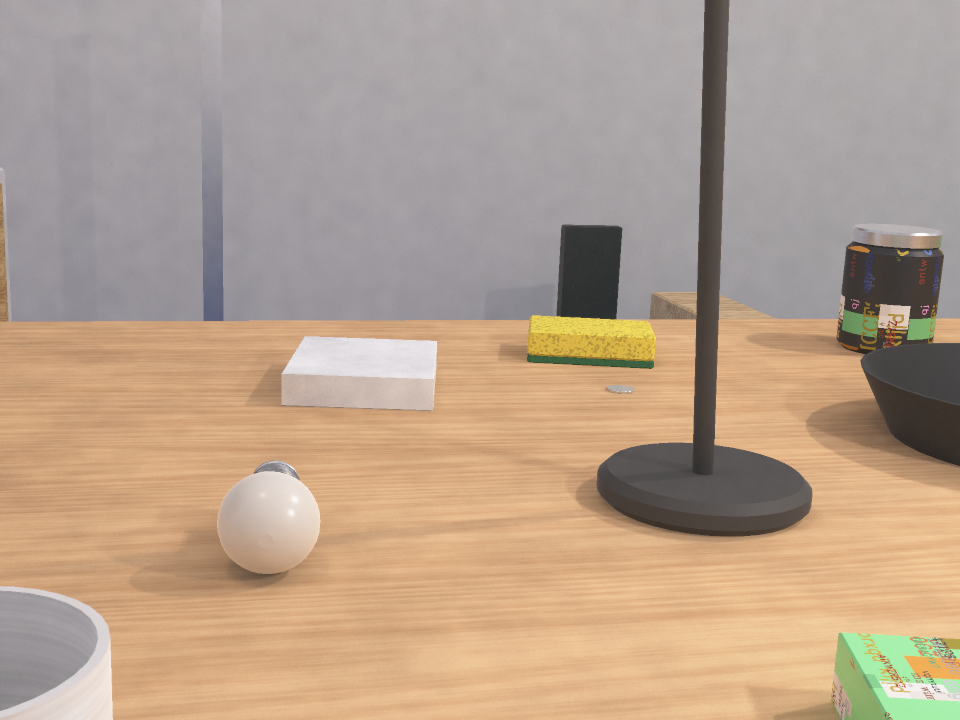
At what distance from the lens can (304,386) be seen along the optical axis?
0.838 meters

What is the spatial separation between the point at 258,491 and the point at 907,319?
0.727 meters

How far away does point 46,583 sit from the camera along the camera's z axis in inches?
21.07

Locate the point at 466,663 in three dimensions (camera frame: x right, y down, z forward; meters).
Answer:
(-0.005, 0.121, 0.477)

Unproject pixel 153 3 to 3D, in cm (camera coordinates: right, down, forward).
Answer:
(-111.8, -122.0, 410.3)

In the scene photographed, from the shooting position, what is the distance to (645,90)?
155.99 inches

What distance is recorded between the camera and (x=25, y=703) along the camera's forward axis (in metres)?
0.276

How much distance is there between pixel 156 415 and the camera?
0.806 m

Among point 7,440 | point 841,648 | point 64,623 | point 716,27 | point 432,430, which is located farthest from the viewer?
point 432,430

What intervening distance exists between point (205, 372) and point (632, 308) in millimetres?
3285

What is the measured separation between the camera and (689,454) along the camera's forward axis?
70.6 cm

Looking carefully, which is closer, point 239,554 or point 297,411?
point 239,554

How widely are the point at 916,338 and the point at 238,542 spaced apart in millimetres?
747

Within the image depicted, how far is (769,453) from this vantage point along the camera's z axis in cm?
77.7

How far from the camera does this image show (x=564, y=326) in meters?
1.021

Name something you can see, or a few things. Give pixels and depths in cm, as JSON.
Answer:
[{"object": "sponge", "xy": [591, 342], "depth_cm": 100.0}, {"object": "box", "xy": [361, 374], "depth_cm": 84.0}]

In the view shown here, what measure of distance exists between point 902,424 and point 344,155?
3.501 meters

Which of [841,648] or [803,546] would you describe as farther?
[803,546]
